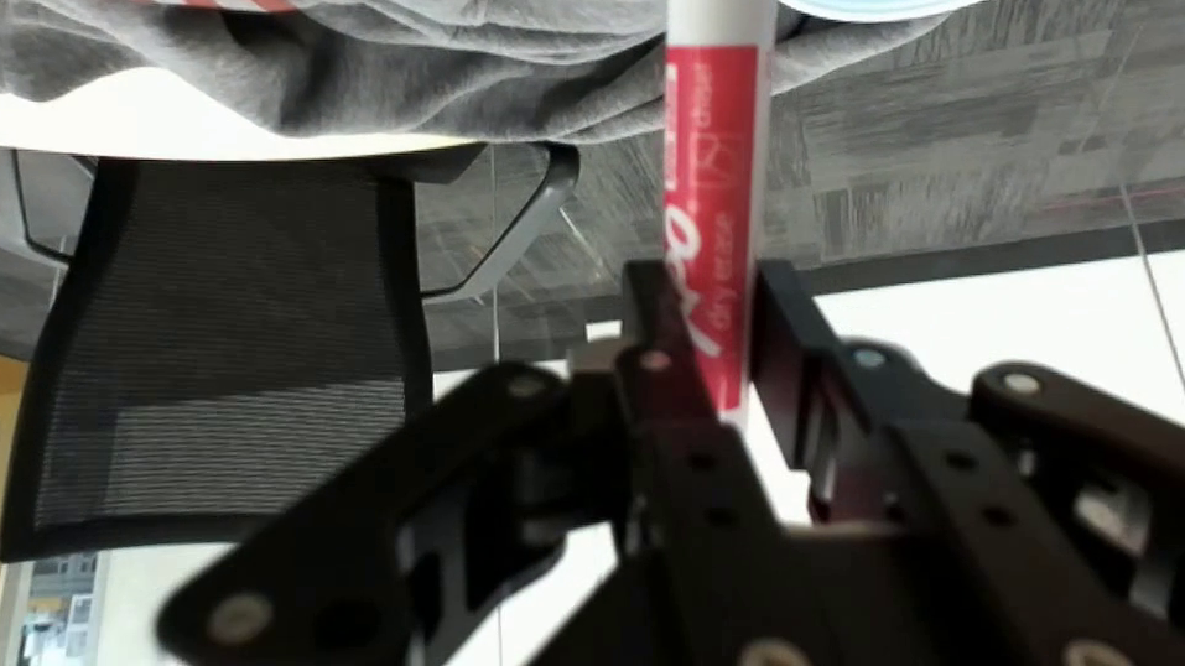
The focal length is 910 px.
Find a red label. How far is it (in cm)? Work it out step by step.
Location: (701, 145)
Edge pixels: (665, 228), (750, 228)
Size in the image = 750 - 665 = 85 px
Physical size: about 1.4 cm
Depth = focal length * physical size / size in the image = 910 * 1.4 / 85 = 15.0 cm
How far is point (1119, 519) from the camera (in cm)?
11.2
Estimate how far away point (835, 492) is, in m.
0.125
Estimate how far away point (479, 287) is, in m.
1.153
